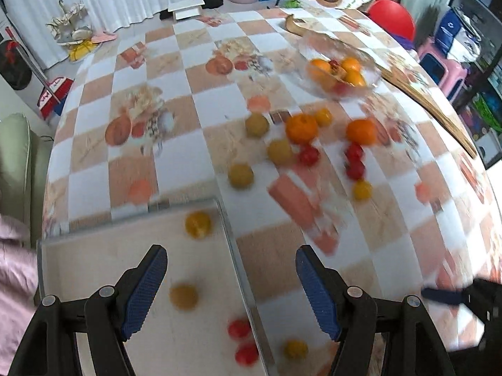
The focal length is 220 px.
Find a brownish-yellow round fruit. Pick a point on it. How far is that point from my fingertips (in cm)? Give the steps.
Where the fingertips would meet: at (230, 247), depth: about 13.1 cm
Brownish-yellow round fruit: at (257, 125), depth: about 22.4 cm
Ahead = object depth - fingertip depth = 22.4 - 13.1 = 9.3 cm
Right of the fingertips: about 2.8 cm
Down from the fingertips: about -10.4 cm
Distance = sqrt(ahead^2 + right^2 + down^2) = sqrt(9.3^2 + 2.8^2 + (-10.4)^2) = 14.2 cm
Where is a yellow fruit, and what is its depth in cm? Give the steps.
Position in the image: (198, 222)
Edges: (198, 211), (198, 238)
Apparent size = 238 - 211 = 27 px
True size: about 2.4 cm
Distance = focal length * true size / apparent size = 220 * 2.4 / 27 = 19.6 cm
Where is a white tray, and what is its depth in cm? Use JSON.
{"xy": [180, 354], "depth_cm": 15.5}
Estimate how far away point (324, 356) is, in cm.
15.2
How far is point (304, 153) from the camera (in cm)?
21.3
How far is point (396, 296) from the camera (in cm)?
16.4
